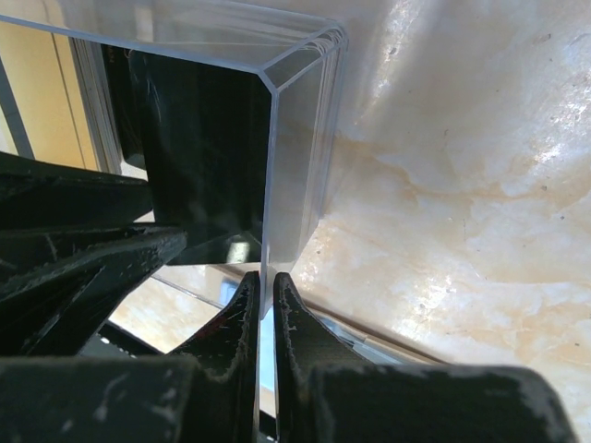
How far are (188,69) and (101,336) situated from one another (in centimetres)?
34.8

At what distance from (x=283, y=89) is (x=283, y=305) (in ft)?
0.192

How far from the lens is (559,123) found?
0.129 m

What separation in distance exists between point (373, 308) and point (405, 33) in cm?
13.3

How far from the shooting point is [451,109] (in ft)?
0.459

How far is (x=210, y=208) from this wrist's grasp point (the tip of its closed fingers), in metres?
0.035

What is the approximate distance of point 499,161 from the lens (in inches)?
5.65

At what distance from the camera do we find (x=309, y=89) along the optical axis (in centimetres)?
12.7

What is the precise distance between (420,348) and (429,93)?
0.135 m

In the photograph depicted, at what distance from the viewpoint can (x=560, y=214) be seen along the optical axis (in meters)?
0.146

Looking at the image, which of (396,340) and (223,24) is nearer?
(223,24)

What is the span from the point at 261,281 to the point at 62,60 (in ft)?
0.395

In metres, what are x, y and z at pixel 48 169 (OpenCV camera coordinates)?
(-0.069, -0.015, 0.108)

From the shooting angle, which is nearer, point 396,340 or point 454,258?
point 454,258

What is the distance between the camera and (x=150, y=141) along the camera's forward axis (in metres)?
0.134

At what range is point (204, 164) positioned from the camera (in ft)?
0.460

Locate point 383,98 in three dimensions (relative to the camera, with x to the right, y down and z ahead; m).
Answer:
(0.032, -0.045, 0.147)

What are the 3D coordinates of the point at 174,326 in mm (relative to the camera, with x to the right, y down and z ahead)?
(-95, 83, 310)

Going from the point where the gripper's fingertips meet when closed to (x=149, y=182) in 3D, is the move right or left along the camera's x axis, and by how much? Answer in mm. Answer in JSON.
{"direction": "left", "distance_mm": 42}

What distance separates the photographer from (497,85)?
13.0cm

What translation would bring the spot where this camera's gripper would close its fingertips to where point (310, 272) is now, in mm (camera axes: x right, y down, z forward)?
(18, 6, 65)

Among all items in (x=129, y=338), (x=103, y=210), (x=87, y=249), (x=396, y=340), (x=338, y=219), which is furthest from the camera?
(x=129, y=338)

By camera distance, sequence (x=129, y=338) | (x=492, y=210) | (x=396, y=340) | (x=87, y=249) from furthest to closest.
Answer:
(x=129, y=338) → (x=396, y=340) → (x=492, y=210) → (x=87, y=249)

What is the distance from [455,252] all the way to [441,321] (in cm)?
4.4

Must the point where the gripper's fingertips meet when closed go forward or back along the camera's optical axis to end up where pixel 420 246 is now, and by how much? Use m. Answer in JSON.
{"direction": "forward", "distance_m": 0.029}

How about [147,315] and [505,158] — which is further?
[147,315]

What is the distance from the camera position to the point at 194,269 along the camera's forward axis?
25.6 cm
